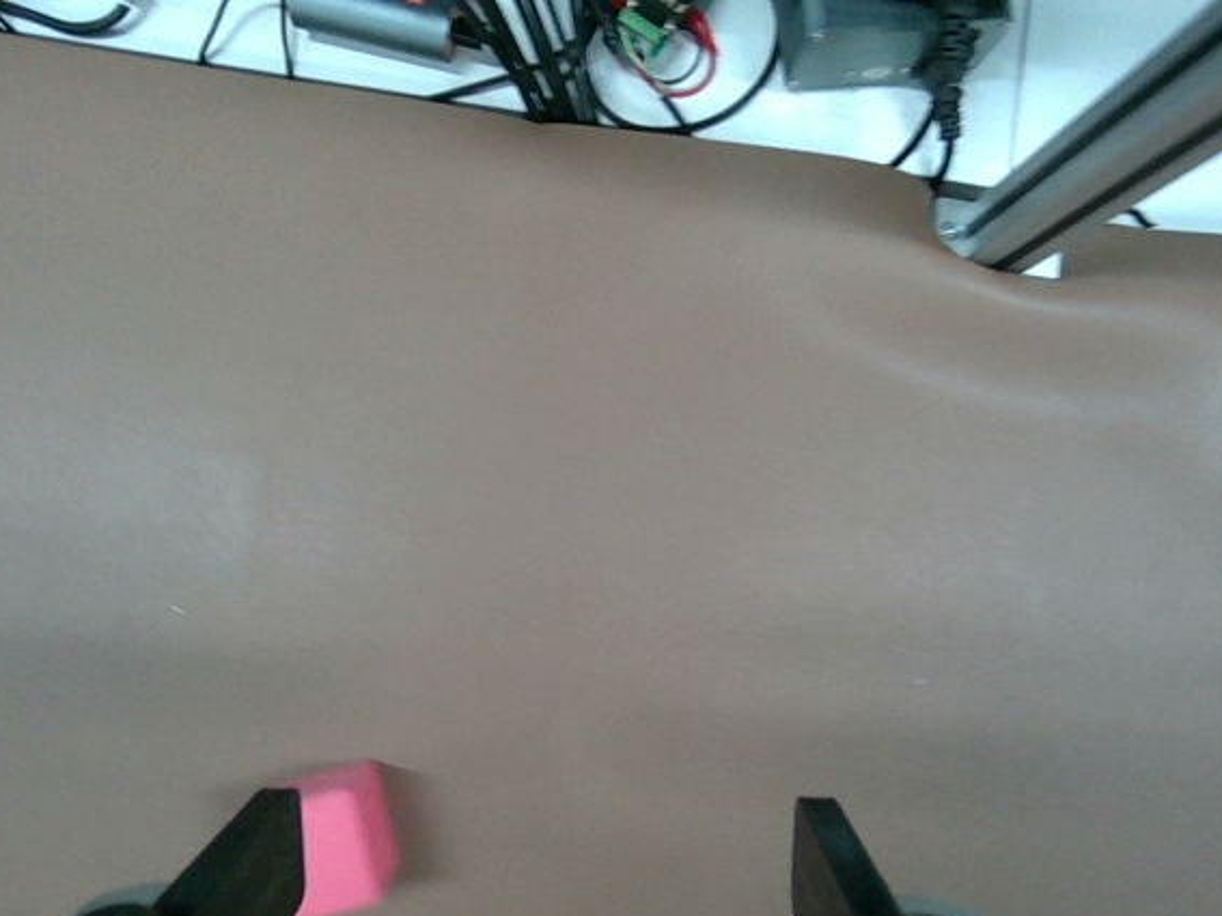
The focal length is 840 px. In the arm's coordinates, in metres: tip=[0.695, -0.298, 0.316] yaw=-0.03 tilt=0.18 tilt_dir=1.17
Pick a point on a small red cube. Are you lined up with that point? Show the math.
Small red cube: at (345, 843)
Spot straight below the gripper: (549, 680)
Error right in the image ≈ -0.102 m
Error up in the image ≈ -0.073 m
Image right, in the arm's axes = (cos(yaw), sin(yaw)) = (cos(-0.03), sin(-0.03)) = (1.000, -0.030)
Image up, in the arm's axes = (-sin(yaw), cos(yaw)) = (0.030, 1.000)
Move = error right · image right + error up · image up = -0.102 · (1.000, -0.030) + (-0.073) · (0.030, 1.000) = (-0.104, -0.070) m
Target = tip + move = (0.695, -0.298) + (-0.104, -0.070) = (0.591, -0.368) m
Length of the move = √((-0.104)² + (-0.070)²) = 0.125 m
Lined up (within 0.02 m)? 0.125 ≥ 0.02, so no
